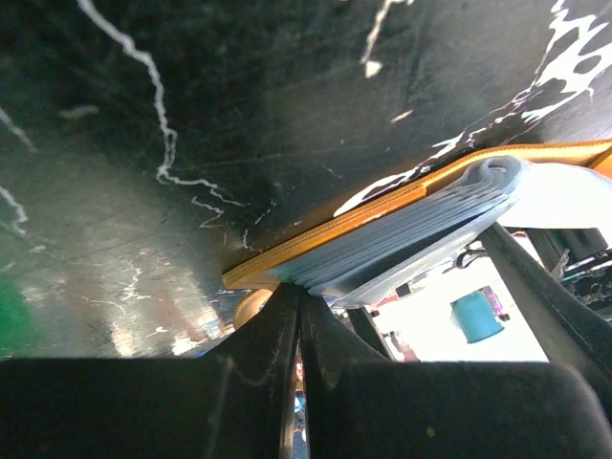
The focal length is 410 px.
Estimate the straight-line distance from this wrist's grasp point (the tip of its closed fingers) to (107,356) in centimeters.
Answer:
7.9

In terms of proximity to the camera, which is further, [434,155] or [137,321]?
[137,321]

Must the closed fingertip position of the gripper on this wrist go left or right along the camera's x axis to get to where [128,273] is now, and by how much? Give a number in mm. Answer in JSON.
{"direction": "left", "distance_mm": 30}

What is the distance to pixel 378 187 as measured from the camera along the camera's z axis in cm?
9.6

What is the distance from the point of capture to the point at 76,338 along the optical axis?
10.9cm

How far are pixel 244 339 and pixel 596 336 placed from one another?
0.328 feet

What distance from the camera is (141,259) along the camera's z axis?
0.241 ft

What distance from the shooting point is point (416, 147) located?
0.080 meters

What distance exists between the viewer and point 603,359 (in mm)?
109

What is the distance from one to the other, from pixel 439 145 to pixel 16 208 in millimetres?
74

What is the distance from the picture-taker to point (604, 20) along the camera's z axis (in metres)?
0.062

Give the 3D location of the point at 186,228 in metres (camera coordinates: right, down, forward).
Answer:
(-0.020, 0.000, 0.069)

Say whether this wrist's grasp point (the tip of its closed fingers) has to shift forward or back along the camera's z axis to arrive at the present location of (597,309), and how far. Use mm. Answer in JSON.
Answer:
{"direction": "forward", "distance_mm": 233}

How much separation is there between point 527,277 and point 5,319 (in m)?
0.140

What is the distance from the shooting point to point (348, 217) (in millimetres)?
104

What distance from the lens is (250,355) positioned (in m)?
0.077

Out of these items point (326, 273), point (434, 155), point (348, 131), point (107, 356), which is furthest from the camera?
point (107, 356)

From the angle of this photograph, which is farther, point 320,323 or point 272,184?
point 320,323

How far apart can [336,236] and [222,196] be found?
0.164ft

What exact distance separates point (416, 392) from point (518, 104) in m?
0.071

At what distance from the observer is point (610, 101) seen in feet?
0.377

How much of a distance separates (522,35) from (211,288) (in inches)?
3.79

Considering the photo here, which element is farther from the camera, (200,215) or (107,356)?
(107,356)

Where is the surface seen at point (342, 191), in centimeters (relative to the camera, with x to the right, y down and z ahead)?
(0.8, -0.8, 8.8)

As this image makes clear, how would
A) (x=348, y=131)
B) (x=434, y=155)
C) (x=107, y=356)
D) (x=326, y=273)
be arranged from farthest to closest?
1. (x=107, y=356)
2. (x=326, y=273)
3. (x=434, y=155)
4. (x=348, y=131)

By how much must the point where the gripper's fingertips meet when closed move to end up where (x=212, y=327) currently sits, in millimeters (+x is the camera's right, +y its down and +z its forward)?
(-42, 29, 53)

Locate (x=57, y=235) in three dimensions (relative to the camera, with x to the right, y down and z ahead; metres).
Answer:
(-0.032, 0.001, 0.052)
